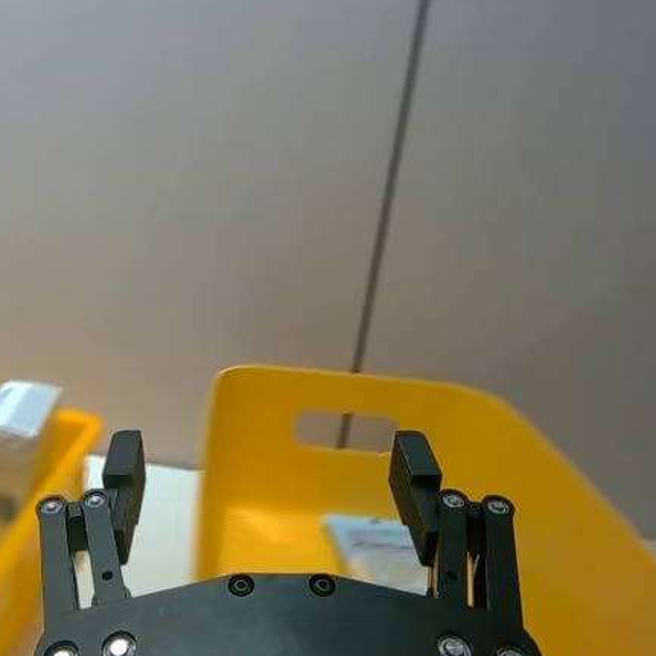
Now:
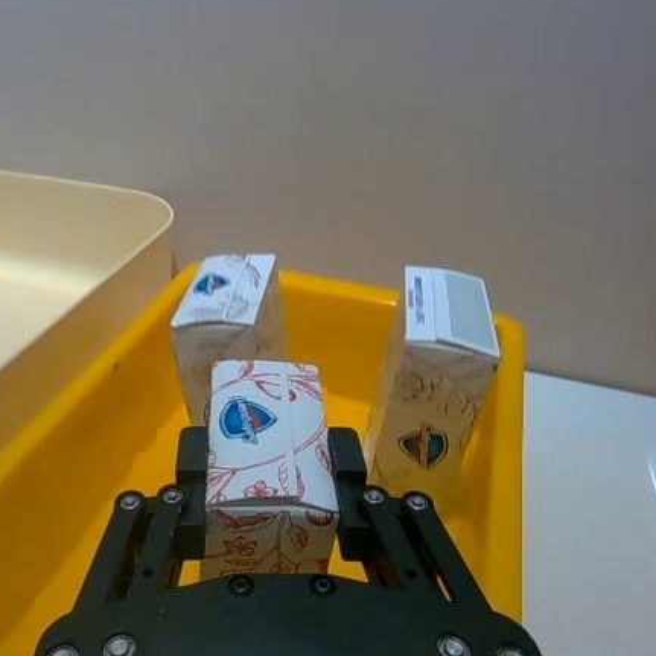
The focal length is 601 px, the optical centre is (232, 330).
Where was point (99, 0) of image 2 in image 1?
out of view
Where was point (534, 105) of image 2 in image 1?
[119, 272]
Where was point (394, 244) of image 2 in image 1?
[43, 368]
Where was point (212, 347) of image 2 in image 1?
out of view
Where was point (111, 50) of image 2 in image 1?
out of view
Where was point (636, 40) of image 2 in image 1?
[168, 236]
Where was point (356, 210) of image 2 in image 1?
[12, 343]
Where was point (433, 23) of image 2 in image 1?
[47, 216]
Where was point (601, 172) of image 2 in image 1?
[167, 317]
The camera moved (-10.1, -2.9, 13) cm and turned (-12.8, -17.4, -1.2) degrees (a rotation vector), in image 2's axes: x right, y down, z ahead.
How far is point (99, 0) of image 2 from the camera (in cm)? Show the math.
Same point in image 1: out of view, so can't triangulate
Depth by eye ~ 35.8 cm
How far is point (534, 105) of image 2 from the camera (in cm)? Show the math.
Same point in image 1: (119, 272)
Lens distortion: small
With the camera's turn undone = (119, 272) rotated by (12.8, 17.4, 1.2) degrees = (306, 131)
Disparity in x = 306 - 534 = -228 px
Pixels from centre = 306 - 232 = 74 px
Depth = (focal length * move right - pixels from centre * move ahead) / disparity = (601 * (-10.1) - 74 * 13) / (-228) = (-6070.1 - 962) / (-228) = -7032.1 / (-228) = 30.8 cm
